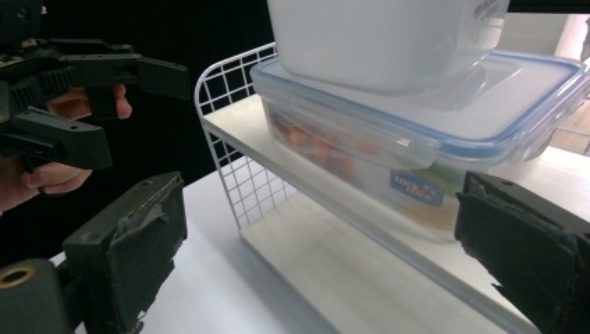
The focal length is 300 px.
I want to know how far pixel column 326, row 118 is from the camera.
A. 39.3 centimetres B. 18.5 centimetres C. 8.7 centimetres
B

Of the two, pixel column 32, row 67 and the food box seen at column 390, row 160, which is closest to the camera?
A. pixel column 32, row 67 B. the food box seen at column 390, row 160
B

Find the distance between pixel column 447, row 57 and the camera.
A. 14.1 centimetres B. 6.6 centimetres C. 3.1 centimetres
A

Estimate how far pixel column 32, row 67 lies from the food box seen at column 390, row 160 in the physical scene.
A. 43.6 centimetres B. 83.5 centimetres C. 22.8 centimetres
C

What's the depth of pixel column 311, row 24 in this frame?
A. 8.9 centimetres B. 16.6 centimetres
B

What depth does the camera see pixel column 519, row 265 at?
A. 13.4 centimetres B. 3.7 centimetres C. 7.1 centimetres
C

